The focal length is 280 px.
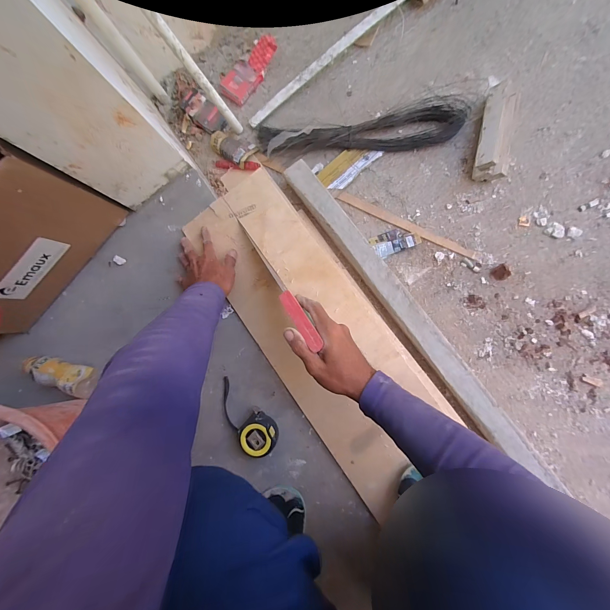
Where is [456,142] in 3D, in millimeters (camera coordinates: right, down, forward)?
(329, -352, 602)

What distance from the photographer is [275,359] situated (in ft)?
1.76

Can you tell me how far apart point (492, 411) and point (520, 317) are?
7.78 inches

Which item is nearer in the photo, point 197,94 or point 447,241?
point 447,241

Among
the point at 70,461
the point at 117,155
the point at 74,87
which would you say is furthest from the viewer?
the point at 117,155

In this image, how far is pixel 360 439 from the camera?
499 mm

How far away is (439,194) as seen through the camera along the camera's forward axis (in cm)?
60.3

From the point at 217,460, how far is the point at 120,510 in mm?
436

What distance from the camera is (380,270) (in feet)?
1.88

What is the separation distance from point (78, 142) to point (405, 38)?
0.70 meters

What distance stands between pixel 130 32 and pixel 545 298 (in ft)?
3.32

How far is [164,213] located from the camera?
60.3 centimetres

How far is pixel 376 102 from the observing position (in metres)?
0.63

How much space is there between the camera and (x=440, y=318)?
589 mm

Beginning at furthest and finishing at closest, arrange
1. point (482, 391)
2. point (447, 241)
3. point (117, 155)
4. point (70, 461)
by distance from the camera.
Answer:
point (447, 241) → point (482, 391) → point (117, 155) → point (70, 461)

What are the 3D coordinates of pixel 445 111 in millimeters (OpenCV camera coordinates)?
(291, -400, 575)

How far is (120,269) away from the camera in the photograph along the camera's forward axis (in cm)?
60.8

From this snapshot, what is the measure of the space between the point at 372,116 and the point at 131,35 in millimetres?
534

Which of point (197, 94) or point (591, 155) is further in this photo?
point (197, 94)

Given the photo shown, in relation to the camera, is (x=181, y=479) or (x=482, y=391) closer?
(x=181, y=479)

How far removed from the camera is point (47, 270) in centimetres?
55.6

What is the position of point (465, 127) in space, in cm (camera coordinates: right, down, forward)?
(34.1, -37.8, 59.1)

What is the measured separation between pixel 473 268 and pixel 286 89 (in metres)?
0.58
